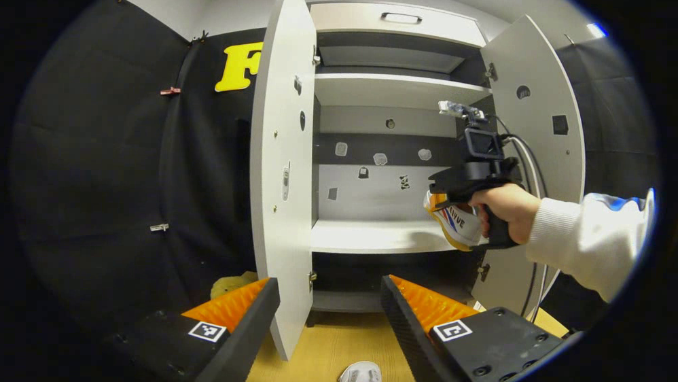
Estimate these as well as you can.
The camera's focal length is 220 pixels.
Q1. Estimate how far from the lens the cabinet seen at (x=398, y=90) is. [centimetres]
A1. 51.6 cm

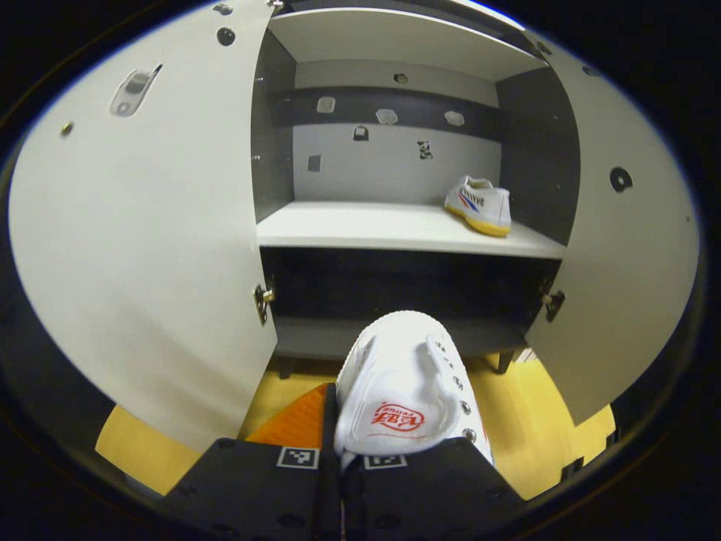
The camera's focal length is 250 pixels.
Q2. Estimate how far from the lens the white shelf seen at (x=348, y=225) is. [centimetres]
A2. 32.1 cm

